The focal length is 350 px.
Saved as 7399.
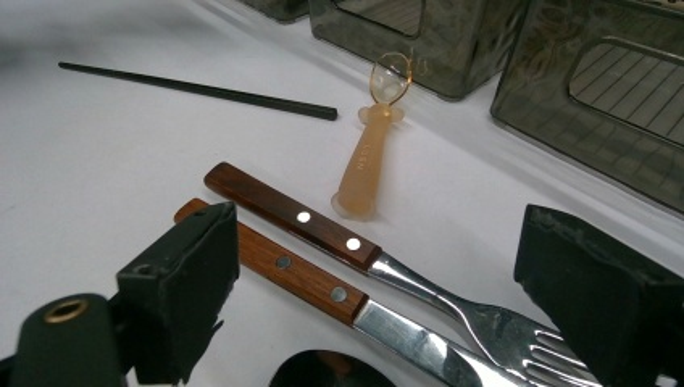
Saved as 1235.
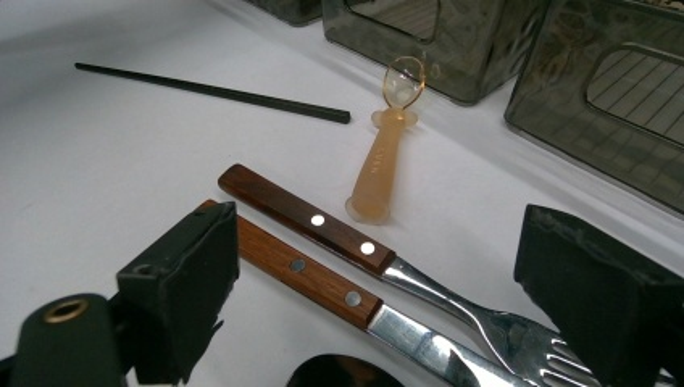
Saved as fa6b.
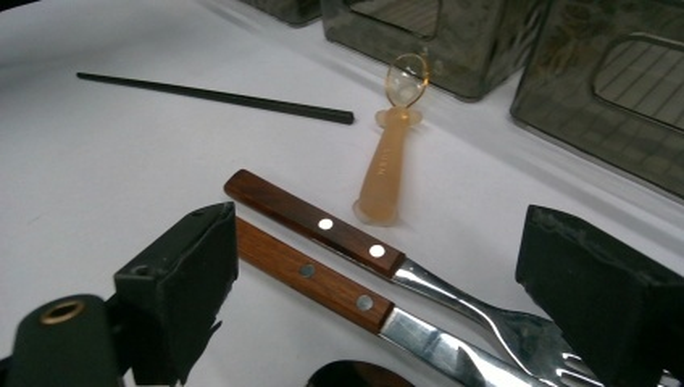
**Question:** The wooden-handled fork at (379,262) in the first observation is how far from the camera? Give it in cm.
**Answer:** I'd say 14.5 centimeters.

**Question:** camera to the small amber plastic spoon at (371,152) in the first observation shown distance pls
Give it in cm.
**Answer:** Maybe 18.3 centimeters.

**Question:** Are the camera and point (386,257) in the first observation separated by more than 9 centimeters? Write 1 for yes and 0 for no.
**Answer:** 1

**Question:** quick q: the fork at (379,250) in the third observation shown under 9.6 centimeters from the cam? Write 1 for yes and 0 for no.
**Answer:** 0

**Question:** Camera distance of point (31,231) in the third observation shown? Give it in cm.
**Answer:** I'd say 18.2 centimeters.

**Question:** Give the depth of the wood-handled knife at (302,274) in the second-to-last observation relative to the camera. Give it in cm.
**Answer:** Depth: 14.1 centimeters.

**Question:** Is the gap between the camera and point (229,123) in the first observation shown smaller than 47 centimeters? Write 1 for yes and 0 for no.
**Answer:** 1

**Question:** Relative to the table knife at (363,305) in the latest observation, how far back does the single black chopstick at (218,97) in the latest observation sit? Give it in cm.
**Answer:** by 11.5 centimeters

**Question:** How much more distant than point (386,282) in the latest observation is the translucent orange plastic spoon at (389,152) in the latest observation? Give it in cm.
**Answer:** Estimated 3.6 centimeters.

